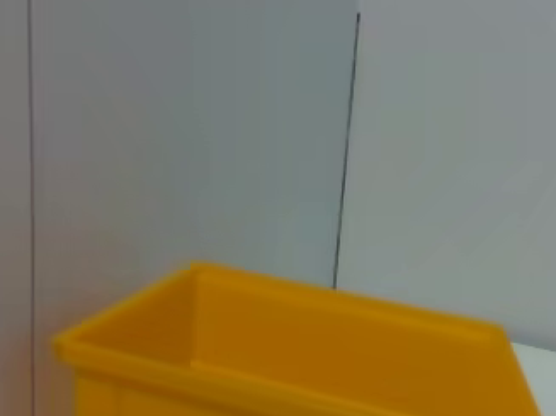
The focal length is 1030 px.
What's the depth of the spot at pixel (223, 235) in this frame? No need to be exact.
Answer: 70 centimetres
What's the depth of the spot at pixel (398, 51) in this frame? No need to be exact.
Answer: 83 centimetres
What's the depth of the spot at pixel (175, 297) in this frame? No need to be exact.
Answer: 57 centimetres
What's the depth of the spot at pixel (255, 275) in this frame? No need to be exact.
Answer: 58 centimetres
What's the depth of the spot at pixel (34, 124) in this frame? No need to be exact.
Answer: 50 centimetres
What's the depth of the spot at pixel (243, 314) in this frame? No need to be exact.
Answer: 58 centimetres
